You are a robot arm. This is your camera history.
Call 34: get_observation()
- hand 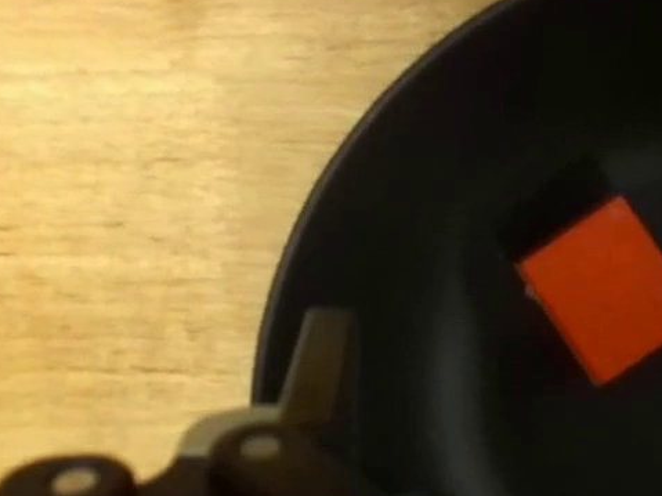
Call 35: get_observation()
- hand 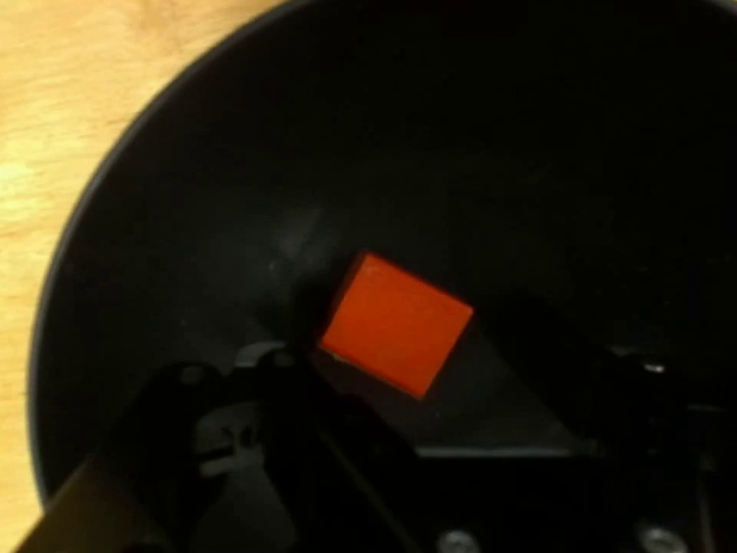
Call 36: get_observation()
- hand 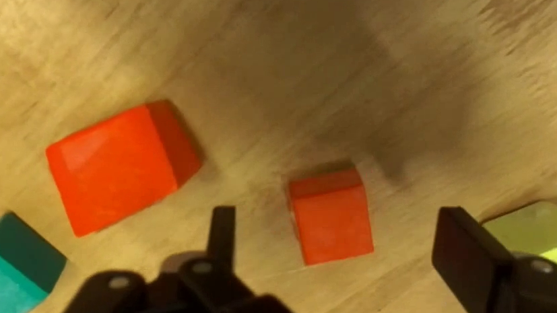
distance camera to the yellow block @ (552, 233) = 0.19 meters.
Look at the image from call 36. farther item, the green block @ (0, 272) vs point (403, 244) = Point (403, 244).
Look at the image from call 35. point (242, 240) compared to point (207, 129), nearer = Point (207, 129).
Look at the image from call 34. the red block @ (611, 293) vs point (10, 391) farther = Point (10, 391).
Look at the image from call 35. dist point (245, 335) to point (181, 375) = 0.05 meters.
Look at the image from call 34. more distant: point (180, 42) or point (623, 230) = Point (180, 42).
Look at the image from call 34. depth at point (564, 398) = 0.23 meters.
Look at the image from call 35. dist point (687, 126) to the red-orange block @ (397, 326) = 0.07 meters.
